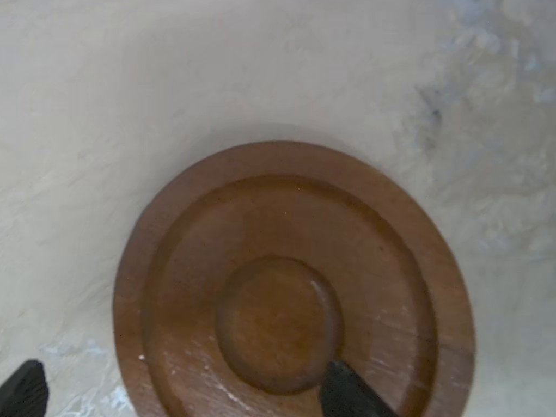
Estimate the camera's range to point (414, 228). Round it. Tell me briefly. The distance from the camera to point (414, 228) is 13 centimeters.
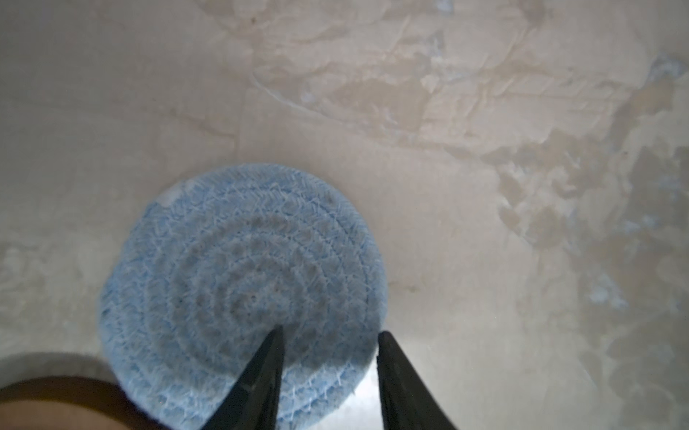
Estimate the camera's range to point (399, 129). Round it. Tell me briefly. The distance from the camera to point (399, 129) is 10 centimeters.
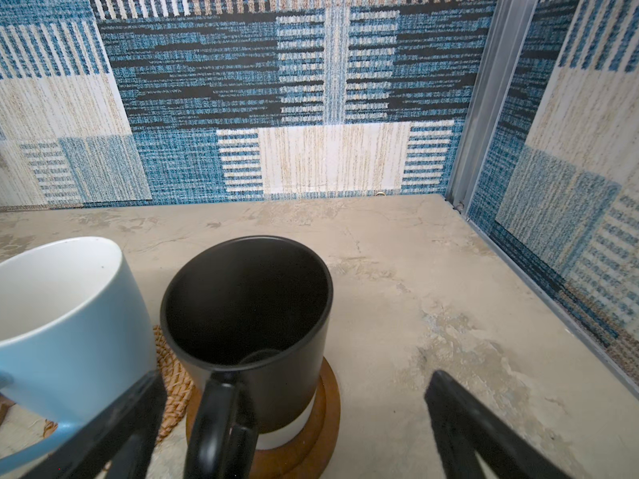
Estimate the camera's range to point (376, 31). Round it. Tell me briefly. The distance from the camera to point (376, 31) is 39 centimeters.
